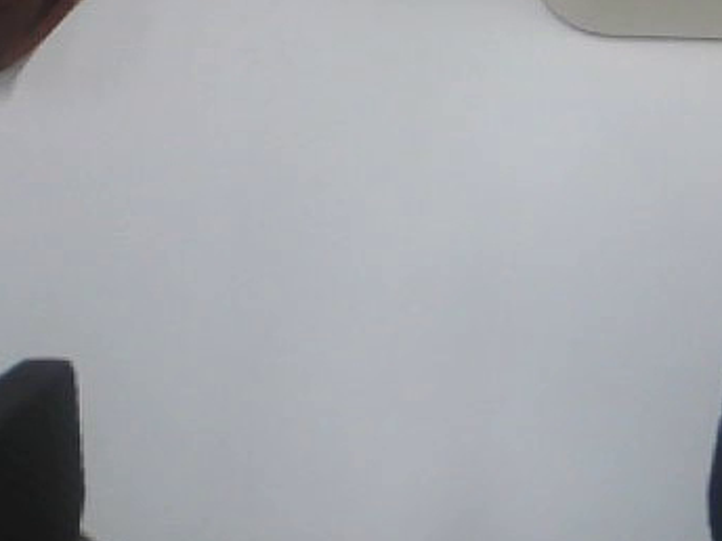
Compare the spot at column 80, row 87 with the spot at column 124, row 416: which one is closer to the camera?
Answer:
the spot at column 124, row 416
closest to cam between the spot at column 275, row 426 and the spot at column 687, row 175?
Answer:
the spot at column 275, row 426
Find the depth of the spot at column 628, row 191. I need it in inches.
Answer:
roughly 16.5 inches
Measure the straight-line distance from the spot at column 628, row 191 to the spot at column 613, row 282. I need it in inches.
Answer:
roughly 1.7 inches
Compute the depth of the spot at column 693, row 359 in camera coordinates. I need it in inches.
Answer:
roughly 15.2 inches
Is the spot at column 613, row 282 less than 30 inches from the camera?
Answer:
yes
